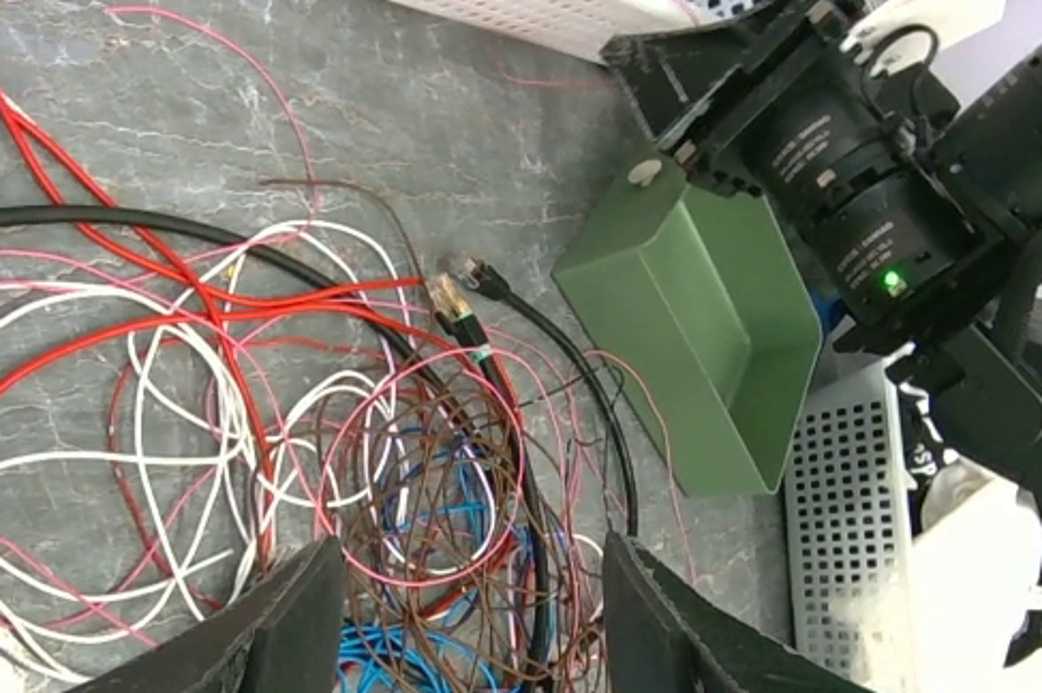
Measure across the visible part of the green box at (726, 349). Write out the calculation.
True size ~ 21.2 cm
Edges: (620, 176), (788, 449)
Apparent size = sqrt((788 - 620)**2 + (449 - 176)**2) = 321 px
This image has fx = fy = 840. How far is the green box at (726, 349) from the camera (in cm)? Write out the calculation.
Distance from the camera = focal length * true size / apparent size = 840 * 21.2 / 321 = 55.5 cm
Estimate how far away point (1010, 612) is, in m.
0.619
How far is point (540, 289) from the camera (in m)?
0.473
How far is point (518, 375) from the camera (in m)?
0.450
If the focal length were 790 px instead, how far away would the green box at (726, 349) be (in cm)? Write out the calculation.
Distance from the camera = focal length * true size / apparent size = 790 * 21.2 / 321 = 52.2 cm
